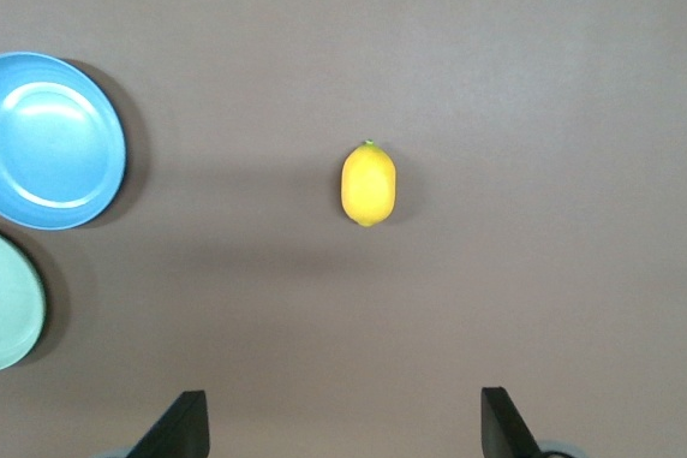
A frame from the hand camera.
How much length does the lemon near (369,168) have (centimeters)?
I'd say 9.5 centimeters.
